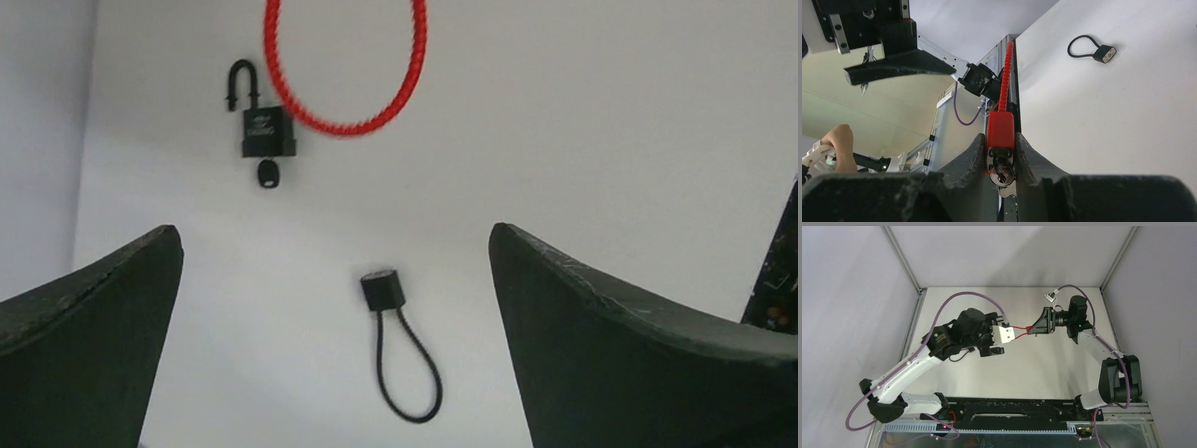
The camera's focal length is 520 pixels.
The black padlock at <266, 131> appears at a camera distance of 0.49 m.
Relative to the gripper, the black padlock at <266, 131> is on the left.
